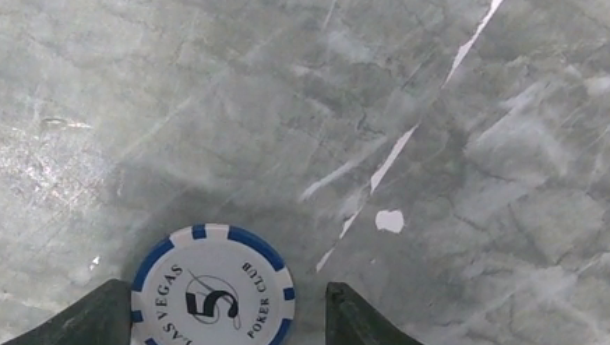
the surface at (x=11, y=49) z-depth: 13.0cm.
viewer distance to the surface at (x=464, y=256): 15.5cm.
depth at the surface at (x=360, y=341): 10.3cm.
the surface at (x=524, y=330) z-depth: 16.2cm.
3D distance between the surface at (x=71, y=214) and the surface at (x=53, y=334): 4.6cm.
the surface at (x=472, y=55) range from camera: 14.1cm.
